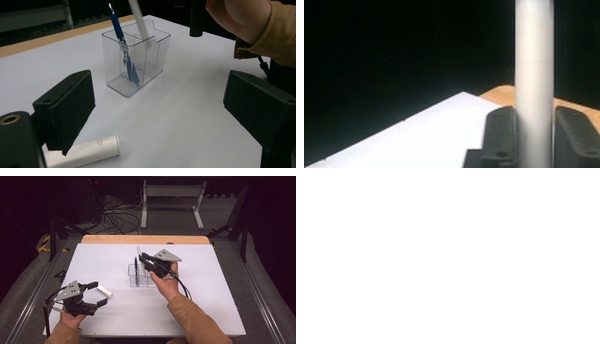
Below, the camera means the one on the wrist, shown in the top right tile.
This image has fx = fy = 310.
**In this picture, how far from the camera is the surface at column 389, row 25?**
It's about 742 millimeters away.

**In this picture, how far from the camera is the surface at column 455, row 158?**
It's about 393 millimeters away.

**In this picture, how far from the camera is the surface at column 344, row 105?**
It's about 667 millimeters away.

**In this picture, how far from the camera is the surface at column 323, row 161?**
It's about 444 millimeters away.

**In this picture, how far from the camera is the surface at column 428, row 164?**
It's about 393 millimeters away.

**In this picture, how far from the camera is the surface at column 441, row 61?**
It's about 859 millimeters away.

